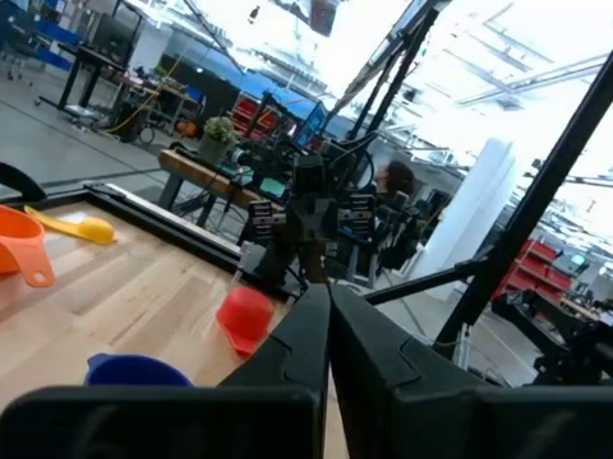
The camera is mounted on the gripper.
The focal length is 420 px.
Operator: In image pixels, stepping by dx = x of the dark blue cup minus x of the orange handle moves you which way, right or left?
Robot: right
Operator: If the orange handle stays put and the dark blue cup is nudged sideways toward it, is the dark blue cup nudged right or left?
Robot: left
